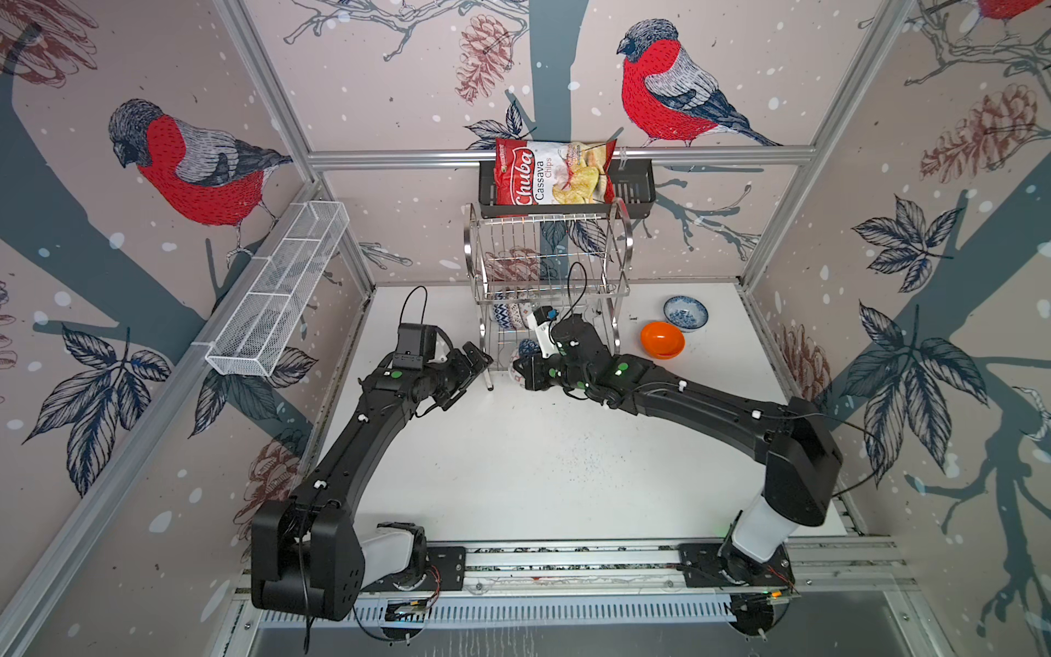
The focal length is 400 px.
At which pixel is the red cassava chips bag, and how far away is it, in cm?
(527, 173), 90.8 cm
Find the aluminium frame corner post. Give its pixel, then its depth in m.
(262, 63), 0.795 m
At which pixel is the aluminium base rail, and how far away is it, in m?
(506, 585), 0.729 m
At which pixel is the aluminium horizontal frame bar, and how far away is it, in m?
(623, 154), 0.937 m
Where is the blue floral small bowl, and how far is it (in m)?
(687, 312), 1.145 m
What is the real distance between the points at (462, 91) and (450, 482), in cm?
85.9
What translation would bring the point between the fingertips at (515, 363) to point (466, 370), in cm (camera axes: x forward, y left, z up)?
-6.1, 8.7, -0.6
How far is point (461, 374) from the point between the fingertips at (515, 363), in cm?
11.4
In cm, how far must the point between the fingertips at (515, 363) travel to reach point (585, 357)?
22.1
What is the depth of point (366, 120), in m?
0.921
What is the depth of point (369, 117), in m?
0.919
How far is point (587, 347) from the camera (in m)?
0.606
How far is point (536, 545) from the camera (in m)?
0.774
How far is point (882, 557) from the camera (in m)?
0.767
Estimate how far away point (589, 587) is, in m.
0.730
